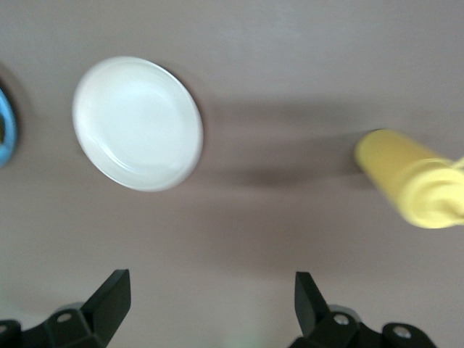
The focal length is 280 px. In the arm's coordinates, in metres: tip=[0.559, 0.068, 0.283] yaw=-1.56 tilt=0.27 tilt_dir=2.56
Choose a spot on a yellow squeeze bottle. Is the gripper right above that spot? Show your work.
Yellow squeeze bottle: at (423, 184)
Spot straight below the gripper: (253, 152)
Gap right in the image ≈ 0.164 m
Gap up in the image ≈ 0.018 m (measured in the arm's xy plane; from this camera angle, the point appears below the landing spot)
Image right, in the arm's axes = (cos(yaw), sin(yaw)) = (cos(-1.56), sin(-1.56)) = (0.011, -1.000)
Image up, in the arm's axes = (-sin(yaw), cos(yaw)) = (1.000, 0.011)
Move = gap right · image right + gap up · image up = 0.164 · (0.011, -1.000) + 0.018 · (1.000, 0.011) = (0.020, -0.164) m
Target = tip + move = (0.559, 0.068) + (0.020, -0.164) = (0.579, -0.096) m
Length of the move = √(0.020² + (-0.164)²) = 0.165 m
Lined up (within 0.02 m)? 0.165 ≥ 0.02, so no
